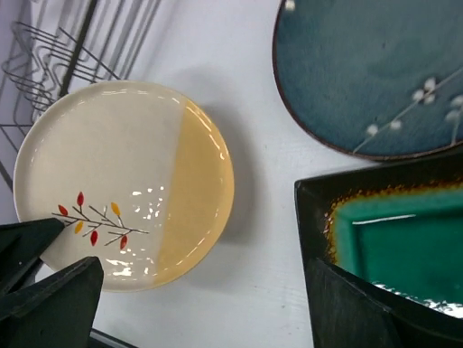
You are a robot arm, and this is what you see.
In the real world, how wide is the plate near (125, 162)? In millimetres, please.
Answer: 204 mm.
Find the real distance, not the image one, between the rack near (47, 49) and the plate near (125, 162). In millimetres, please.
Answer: 411 mm.
